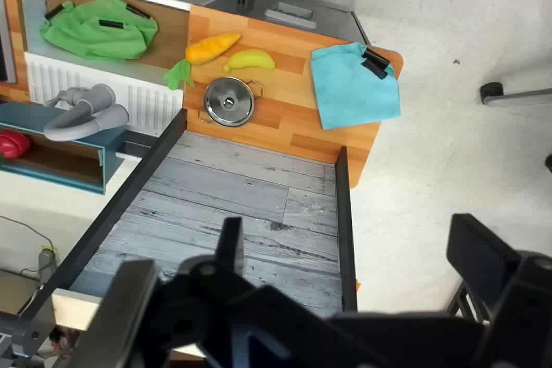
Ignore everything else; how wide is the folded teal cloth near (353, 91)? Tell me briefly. Roughly 14.5 cm.
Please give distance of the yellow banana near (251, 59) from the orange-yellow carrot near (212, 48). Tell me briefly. roughly 7.3 cm
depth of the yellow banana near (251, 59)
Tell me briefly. 70.0 cm from the camera.
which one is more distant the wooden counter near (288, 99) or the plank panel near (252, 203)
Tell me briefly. The wooden counter is deeper.
